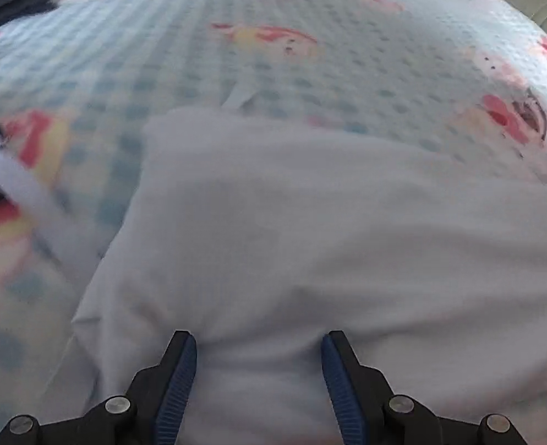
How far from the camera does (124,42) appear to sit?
0.277 m

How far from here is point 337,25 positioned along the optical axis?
44.0 centimetres

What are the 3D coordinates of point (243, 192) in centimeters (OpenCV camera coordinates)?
(-1.2, -1.2, 13.6)

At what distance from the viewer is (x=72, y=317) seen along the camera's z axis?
0.336 feet

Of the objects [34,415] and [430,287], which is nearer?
[34,415]

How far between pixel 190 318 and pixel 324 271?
51 mm

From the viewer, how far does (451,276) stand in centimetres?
13.7

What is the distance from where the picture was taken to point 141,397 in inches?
2.79

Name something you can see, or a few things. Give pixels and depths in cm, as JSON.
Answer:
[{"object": "bed", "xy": [264, 26], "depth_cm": 36.8}, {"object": "pale white garment", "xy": [352, 240], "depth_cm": 13.3}, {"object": "blue checked blanket", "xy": [164, 70], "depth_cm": 24.1}]

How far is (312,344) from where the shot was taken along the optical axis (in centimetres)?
11.1

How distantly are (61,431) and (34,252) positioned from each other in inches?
3.16

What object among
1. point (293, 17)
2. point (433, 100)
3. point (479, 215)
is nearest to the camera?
point (479, 215)

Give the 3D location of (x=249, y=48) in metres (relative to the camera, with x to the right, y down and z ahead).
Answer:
(-0.021, -0.172, 0.304)

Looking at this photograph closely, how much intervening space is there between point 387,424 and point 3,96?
0.308 meters

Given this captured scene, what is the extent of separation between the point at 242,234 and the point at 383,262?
5.8cm

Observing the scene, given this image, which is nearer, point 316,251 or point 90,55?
point 316,251

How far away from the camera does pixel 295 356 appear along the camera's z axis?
0.355ft

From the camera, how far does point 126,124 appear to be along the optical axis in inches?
7.23
